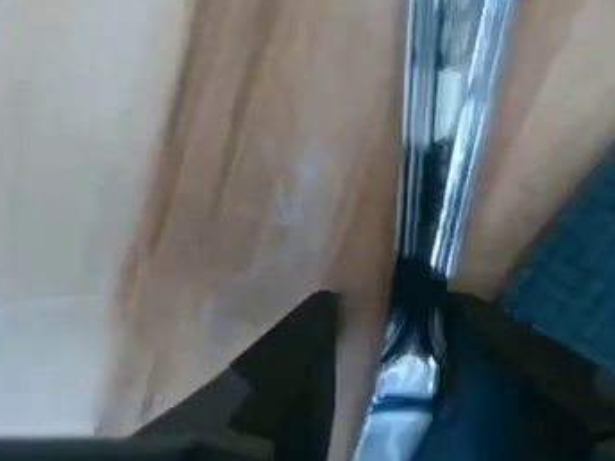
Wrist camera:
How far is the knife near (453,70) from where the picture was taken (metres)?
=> Somewhere near 0.097m.
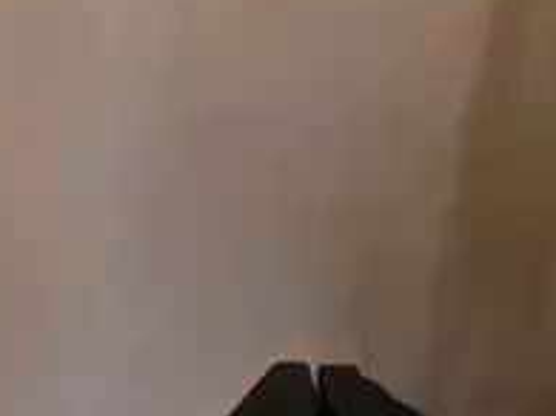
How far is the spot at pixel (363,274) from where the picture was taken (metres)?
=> Somewhere near 0.110m.
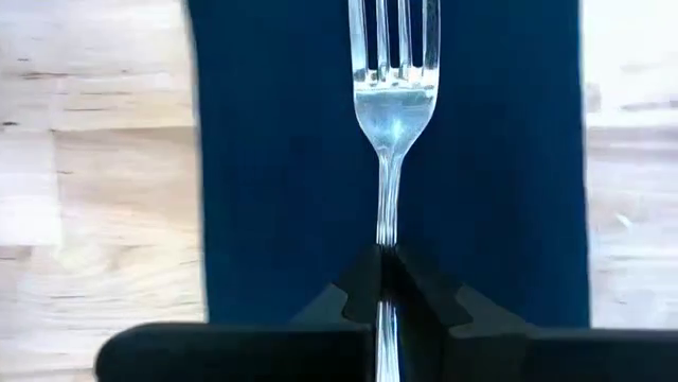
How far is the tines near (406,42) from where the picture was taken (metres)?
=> Somewhere near 0.111m.
